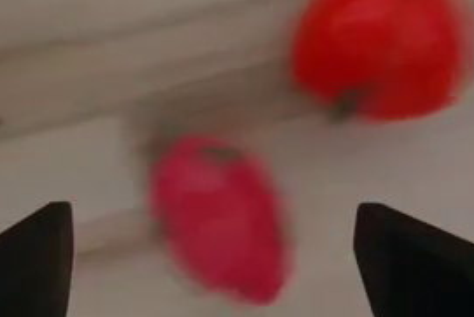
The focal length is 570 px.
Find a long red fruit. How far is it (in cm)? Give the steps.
Location: (217, 218)
Edge pixels: (184, 137), (263, 303)
Span in the image = √((263 - 184)² + (303 - 137)²) = 184 px
Real span ≈ 6.6 cm
Distance from the camera = focal length × real span / span in the image = 570 × 6.6 / 184 = 20.4 cm
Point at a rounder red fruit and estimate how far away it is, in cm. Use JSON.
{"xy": [382, 25], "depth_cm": 17.3}
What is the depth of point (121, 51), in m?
0.234
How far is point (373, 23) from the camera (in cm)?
17.5
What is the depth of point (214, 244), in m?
0.196
